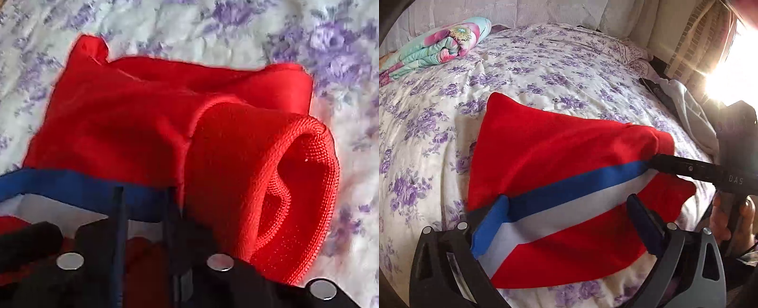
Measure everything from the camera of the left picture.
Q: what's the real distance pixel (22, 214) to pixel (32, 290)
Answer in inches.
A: About 6.5 in
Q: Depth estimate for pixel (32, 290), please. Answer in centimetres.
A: About 6.6 cm
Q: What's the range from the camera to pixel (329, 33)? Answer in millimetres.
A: About 166 mm
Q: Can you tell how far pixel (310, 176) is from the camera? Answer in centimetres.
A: About 11.0 cm
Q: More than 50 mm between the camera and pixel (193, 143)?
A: Yes
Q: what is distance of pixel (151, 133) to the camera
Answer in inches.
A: About 5.0 in
